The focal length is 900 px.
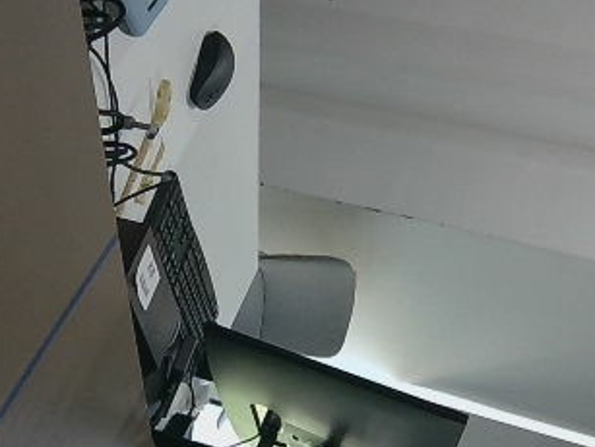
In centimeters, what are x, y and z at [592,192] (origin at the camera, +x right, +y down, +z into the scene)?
(76.8, -7.8, 249.1)

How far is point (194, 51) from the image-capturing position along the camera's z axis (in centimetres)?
120.2

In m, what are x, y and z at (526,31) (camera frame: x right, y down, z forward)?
(0.656, -0.553, 2.759)

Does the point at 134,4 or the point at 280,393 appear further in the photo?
the point at 280,393

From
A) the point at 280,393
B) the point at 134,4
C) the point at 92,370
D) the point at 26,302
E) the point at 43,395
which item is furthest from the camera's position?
the point at 280,393

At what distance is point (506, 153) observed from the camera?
2.580 m

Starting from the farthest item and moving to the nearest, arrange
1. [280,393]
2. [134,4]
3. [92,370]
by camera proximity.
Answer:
1. [280,393]
2. [134,4]
3. [92,370]

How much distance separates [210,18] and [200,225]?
332 mm

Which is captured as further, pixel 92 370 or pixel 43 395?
pixel 92 370

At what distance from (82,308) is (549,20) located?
2232 mm

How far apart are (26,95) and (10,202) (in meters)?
0.074

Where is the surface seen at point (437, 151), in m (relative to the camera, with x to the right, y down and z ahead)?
(0.382, -0.196, 2.583)

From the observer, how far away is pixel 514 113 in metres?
2.535

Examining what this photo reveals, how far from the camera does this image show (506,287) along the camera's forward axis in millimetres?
2498

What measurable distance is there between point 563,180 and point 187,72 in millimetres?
1573

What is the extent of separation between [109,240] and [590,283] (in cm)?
184.1

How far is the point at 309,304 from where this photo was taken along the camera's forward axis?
2474 millimetres

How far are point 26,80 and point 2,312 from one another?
0.555ft

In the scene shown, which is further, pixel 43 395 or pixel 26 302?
pixel 43 395

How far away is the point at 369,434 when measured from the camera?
1.123 meters

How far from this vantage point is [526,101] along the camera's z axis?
2519 millimetres

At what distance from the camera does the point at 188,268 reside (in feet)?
4.399

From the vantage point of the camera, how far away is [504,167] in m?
2.548
